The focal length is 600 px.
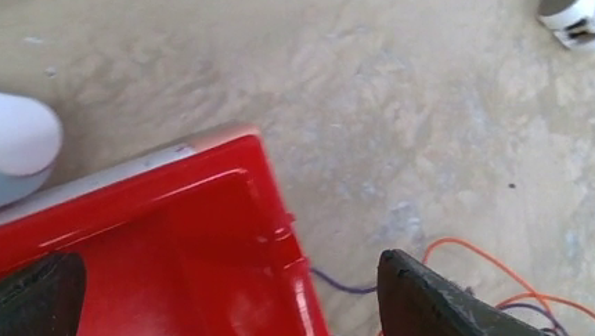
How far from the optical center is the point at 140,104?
23.2 centimetres

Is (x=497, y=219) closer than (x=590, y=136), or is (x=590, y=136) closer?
(x=497, y=219)

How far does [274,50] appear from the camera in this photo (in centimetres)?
26.5

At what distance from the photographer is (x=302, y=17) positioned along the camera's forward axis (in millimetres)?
274

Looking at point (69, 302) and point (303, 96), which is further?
point (303, 96)

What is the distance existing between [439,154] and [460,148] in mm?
15

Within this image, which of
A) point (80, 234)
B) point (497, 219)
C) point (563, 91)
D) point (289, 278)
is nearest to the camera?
point (80, 234)

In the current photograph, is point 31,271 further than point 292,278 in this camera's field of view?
No

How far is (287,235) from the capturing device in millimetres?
171

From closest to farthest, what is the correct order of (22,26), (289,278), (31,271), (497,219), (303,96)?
(31,271) → (289,278) → (22,26) → (303,96) → (497,219)

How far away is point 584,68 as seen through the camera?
373 mm

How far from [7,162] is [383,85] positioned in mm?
179

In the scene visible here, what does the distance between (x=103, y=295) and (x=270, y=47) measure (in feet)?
0.415

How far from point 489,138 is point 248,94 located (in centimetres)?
14.4

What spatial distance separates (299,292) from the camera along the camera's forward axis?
173 millimetres

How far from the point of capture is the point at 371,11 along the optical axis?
294mm

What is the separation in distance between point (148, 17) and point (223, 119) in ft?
0.169

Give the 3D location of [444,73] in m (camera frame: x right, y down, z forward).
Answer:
(0.076, -0.049, 0.315)

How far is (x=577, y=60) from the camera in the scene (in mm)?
371

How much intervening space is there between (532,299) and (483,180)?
73 millimetres

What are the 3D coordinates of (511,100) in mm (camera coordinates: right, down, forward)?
(118, -38, 338)

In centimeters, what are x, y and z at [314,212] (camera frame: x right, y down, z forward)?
(0.7, 2.0, 26.8)

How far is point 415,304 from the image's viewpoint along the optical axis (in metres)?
0.116
